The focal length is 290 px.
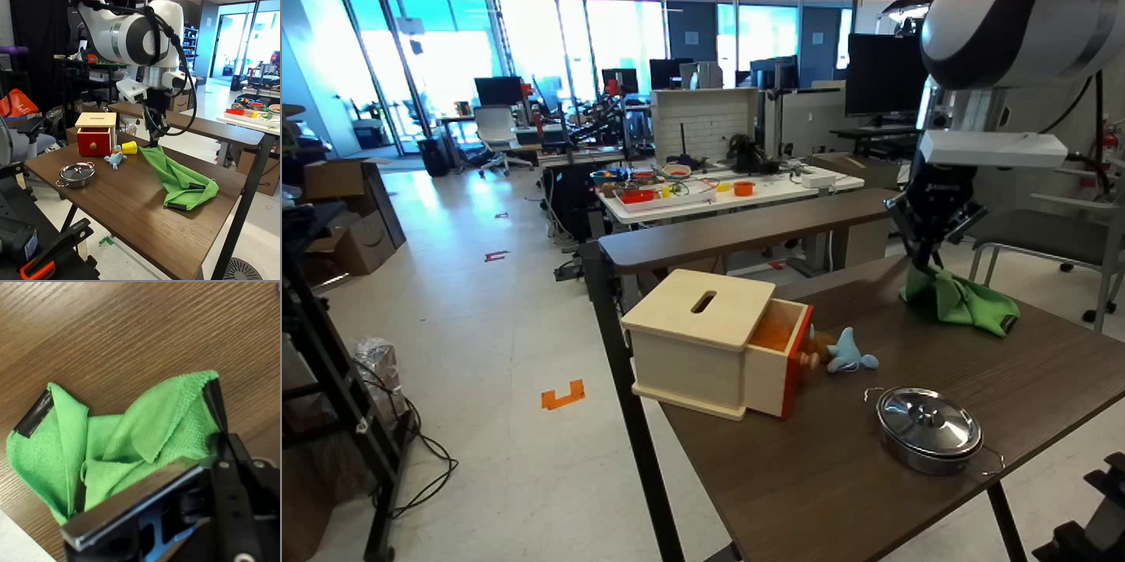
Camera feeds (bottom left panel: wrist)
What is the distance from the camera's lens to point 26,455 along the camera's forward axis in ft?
0.948

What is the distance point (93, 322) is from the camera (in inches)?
9.87

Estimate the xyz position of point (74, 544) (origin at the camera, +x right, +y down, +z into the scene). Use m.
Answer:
(-0.018, 0.034, 0.082)

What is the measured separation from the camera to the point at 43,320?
254 mm

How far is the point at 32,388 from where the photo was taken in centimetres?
27.7

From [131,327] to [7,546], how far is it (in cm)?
128.3

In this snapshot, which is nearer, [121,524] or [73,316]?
[121,524]

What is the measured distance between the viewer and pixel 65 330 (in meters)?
0.255

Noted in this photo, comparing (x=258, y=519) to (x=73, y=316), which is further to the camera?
(x=73, y=316)

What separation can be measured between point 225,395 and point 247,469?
0.492 ft

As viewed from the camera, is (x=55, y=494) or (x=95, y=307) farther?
(x=55, y=494)

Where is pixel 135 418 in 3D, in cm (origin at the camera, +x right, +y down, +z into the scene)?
(-0.4, -0.3, 24.3)

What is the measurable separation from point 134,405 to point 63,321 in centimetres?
9.2

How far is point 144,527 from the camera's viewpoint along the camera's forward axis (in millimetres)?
93

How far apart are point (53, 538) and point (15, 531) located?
102.5 cm

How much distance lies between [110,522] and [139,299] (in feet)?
0.661

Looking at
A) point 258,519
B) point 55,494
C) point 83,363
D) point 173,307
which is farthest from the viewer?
point 55,494

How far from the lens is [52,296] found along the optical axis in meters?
0.247

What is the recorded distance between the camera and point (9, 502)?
32.5cm

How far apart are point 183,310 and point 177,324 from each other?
1.3cm

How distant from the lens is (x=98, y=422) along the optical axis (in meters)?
0.277

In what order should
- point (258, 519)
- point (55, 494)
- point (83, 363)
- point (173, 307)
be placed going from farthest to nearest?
1. point (55, 494)
2. point (83, 363)
3. point (173, 307)
4. point (258, 519)

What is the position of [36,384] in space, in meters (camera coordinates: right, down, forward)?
(-0.092, -0.034, 0.276)
